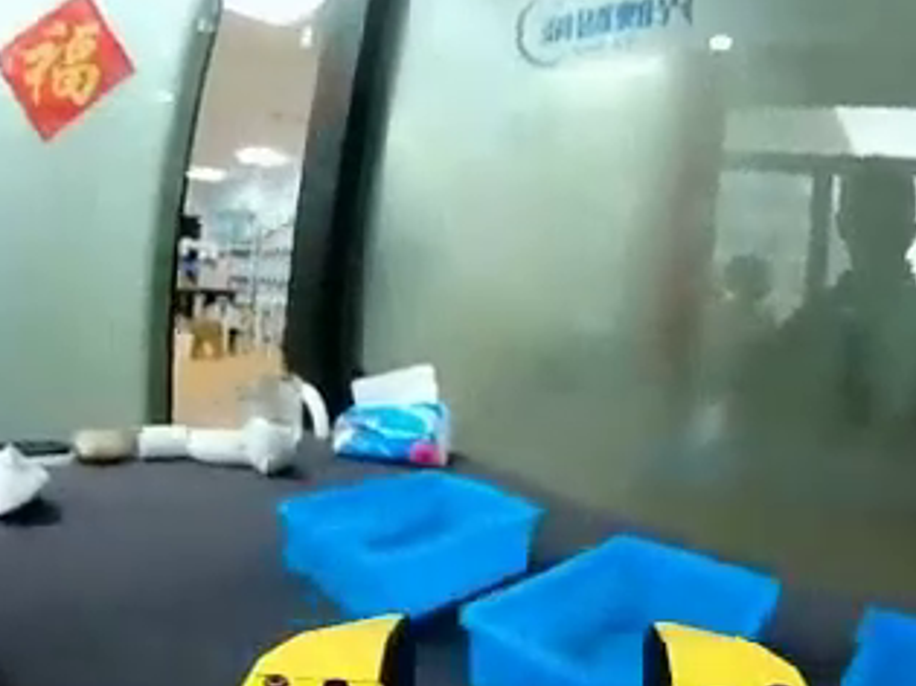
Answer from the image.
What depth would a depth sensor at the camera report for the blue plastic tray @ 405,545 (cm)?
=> 47.2
